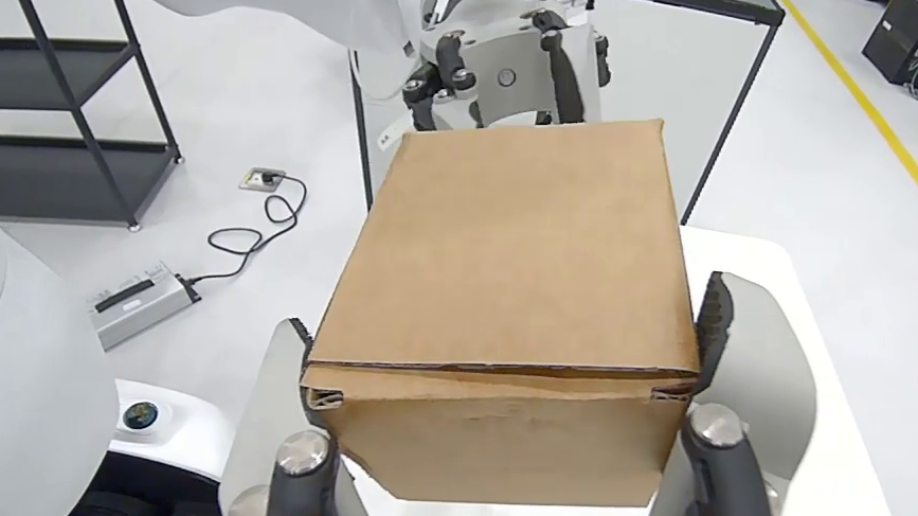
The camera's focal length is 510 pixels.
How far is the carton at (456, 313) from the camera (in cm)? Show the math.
Actual size ≈ 7.8 cm
Endpoints: (325, 313), (691, 313)
Size in pixels = 691 - 325 = 366 px
Distance = focal length * actual size / size in pixels = 510 * 7.8 / 366 = 10.9 cm
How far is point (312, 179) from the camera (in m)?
1.66
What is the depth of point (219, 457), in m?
0.81
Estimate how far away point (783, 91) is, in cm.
261.6
